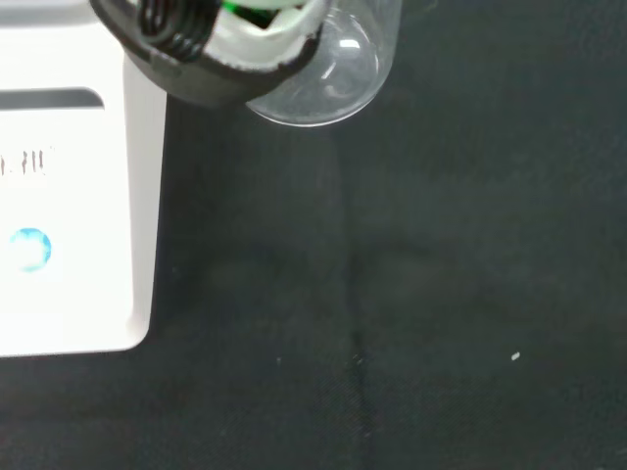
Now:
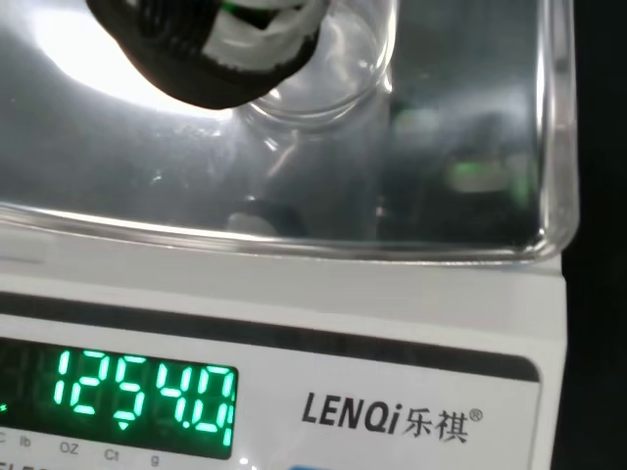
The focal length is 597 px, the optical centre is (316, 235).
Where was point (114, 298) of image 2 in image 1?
out of view
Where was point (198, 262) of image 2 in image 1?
out of view
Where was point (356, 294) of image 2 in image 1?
out of view
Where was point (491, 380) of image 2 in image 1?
[70, 115]
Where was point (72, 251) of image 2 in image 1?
out of view
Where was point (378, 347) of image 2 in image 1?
out of view
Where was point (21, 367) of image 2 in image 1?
out of view
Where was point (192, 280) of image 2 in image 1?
out of view
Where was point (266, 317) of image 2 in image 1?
out of view
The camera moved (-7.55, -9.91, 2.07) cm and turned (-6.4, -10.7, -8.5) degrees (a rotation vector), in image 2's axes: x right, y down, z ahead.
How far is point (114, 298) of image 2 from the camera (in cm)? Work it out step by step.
In image 1: out of view, so can't triangulate
Depth by eye ≈ 16.9 cm
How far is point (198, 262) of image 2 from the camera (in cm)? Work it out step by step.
In image 1: out of view, so can't triangulate
Depth by eye ≈ 16.9 cm
